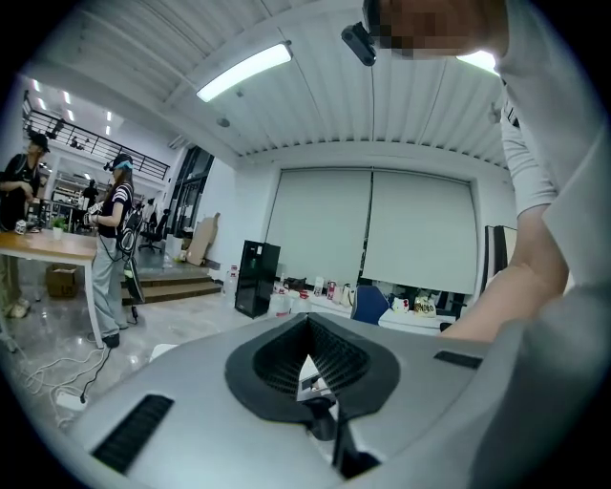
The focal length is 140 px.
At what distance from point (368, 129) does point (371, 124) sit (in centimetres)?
12.2

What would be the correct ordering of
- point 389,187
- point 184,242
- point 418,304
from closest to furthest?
point 418,304 < point 389,187 < point 184,242

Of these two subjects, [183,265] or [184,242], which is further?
[184,242]

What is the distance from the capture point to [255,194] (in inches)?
114.24

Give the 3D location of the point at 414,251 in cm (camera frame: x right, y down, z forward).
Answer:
(171.0, 12.0, 196.0)

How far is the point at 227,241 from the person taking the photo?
3038mm

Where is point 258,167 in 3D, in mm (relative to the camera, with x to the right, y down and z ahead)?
(-1086, -1743, 2978)

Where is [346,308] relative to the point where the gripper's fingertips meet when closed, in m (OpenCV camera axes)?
(0.585, 0.910, 1.886)

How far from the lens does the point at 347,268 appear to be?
2328mm

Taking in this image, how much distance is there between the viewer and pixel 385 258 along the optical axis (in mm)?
2122

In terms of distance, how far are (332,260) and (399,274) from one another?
110.9 centimetres

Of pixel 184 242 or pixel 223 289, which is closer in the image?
pixel 223 289

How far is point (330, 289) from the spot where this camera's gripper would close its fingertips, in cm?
226.9

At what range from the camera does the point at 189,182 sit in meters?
4.771

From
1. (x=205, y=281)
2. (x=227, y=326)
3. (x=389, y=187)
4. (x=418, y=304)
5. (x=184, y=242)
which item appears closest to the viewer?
(x=227, y=326)

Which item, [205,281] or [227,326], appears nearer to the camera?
[227,326]

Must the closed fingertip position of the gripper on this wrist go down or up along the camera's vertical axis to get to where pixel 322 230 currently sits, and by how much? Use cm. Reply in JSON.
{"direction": "up", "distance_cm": 29.1}

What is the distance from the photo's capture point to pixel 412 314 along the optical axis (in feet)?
5.821

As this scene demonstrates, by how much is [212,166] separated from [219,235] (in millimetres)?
2390

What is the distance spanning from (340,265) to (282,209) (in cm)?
157.0

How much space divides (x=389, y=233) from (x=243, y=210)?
2.868 meters

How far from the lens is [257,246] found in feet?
6.582

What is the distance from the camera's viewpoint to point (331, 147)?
2294 mm

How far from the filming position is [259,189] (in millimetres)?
2876

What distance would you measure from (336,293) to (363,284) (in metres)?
0.481

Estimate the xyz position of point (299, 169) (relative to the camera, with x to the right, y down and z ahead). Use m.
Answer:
(-0.141, -1.576, 2.848)

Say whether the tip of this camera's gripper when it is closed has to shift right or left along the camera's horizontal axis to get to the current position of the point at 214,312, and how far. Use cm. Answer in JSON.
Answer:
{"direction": "left", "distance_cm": 135.2}
